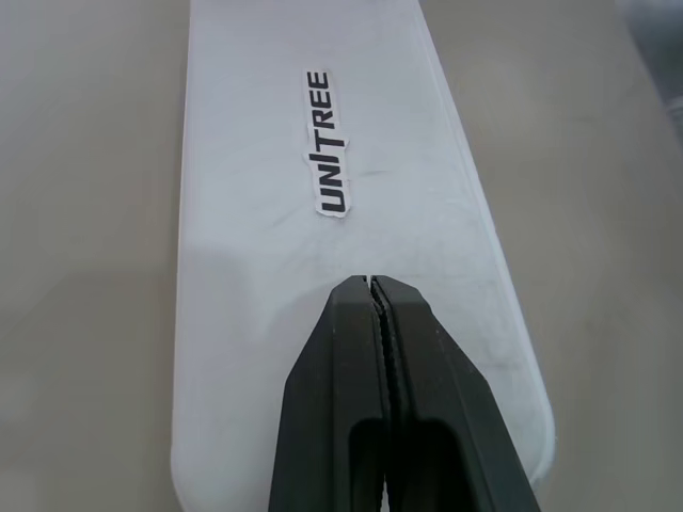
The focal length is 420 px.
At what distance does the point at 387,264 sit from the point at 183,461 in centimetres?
6.2

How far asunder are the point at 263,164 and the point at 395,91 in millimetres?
51

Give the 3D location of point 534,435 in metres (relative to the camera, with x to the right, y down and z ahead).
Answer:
(0.040, 0.037, 0.086)

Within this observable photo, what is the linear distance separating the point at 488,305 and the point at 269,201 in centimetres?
6.0

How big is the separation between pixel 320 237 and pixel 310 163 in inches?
0.89

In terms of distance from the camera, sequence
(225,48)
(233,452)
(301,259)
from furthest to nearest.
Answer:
1. (225,48)
2. (301,259)
3. (233,452)

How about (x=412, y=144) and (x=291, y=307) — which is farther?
(x=412, y=144)

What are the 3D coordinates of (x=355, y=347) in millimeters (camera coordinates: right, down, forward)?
(2, 14, 67)

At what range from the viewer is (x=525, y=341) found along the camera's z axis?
9.8 centimetres

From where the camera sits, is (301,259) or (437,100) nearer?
(301,259)

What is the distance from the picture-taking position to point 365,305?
77 mm

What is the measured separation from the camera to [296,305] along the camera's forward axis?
97mm

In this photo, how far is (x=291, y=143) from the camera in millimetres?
118

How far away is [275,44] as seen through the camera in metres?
0.134

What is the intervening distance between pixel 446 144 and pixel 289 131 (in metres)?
0.046

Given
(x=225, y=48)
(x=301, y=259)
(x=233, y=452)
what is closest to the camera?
(x=233, y=452)

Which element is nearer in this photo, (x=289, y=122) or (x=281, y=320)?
(x=281, y=320)

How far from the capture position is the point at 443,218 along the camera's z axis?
4.48 inches

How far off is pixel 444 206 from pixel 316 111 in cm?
4.7

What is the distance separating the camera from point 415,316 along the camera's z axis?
7.5 centimetres

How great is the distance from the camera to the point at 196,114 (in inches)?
4.68

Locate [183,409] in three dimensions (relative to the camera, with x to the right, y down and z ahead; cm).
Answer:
(-3.2, 3.0, 8.4)

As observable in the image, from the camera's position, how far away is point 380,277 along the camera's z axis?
0.310ft
